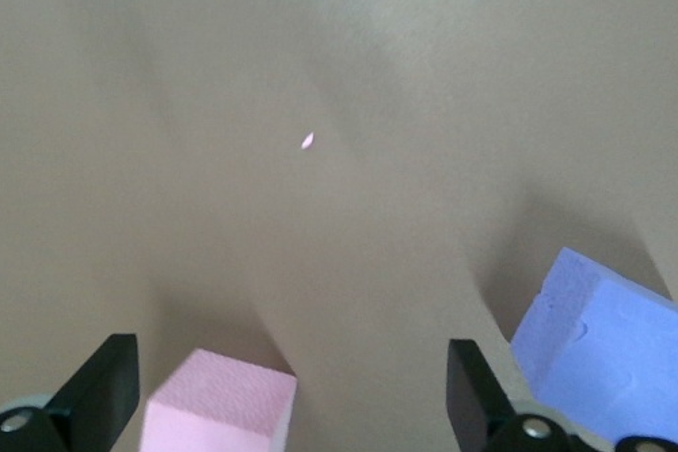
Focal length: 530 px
Suppose two copies of the pink block seen at column 214, row 420 slid sideways at the same speed in opposite directions. Which way, right or left, is the one that exits the photo last going?
A: left B: right
B
To approach the purple block seen at column 627, row 364 from its side facing away from the gripper, should you come in from the right or left, in the camera's view?
A: left B: right
B
If the arm was aimed at the pink block seen at column 214, row 420 but stopped at the purple block seen at column 627, row 364, on which side of its target did it miss, right or left?
A: right B: left
A
